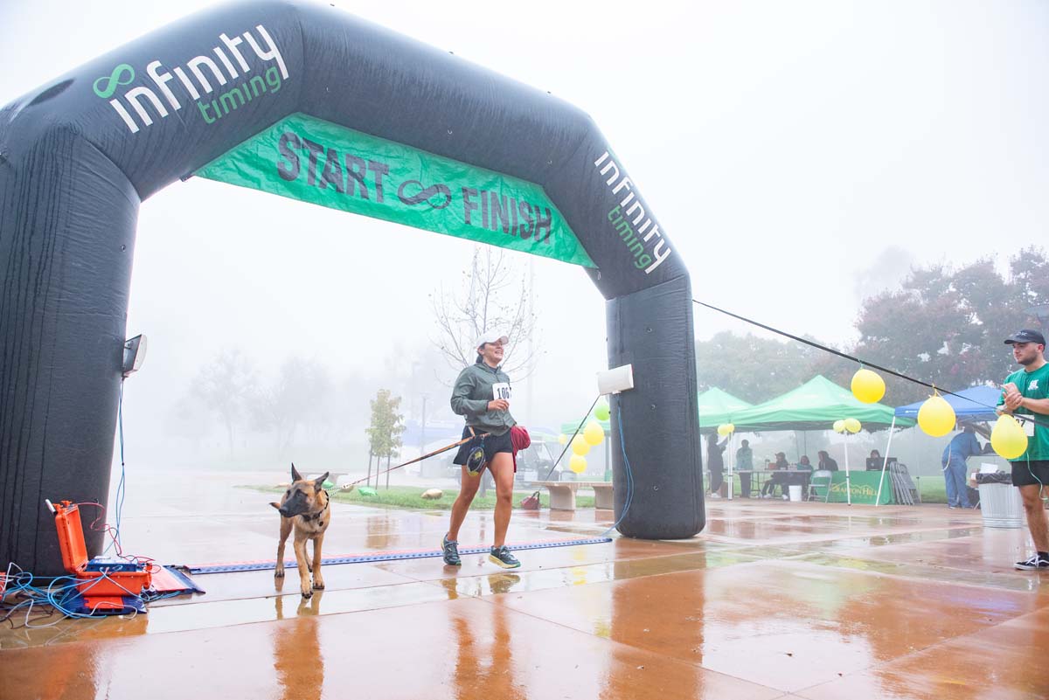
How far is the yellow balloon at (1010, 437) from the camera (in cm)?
520.7
